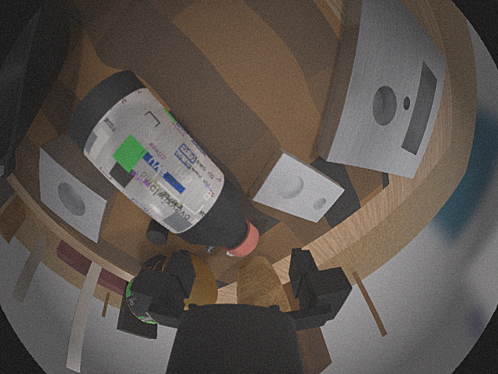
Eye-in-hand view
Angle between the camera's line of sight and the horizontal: 55 deg
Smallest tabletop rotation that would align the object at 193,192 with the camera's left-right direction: 56 deg
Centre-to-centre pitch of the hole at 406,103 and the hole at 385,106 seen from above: 3 cm
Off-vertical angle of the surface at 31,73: 16 deg
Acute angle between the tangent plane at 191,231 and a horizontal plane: 2 deg
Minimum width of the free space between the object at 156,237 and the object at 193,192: 3 cm
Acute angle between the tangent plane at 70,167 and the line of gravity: 1 deg
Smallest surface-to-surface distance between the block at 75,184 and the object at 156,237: 4 cm
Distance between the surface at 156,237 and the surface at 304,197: 14 cm
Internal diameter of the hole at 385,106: 3 cm
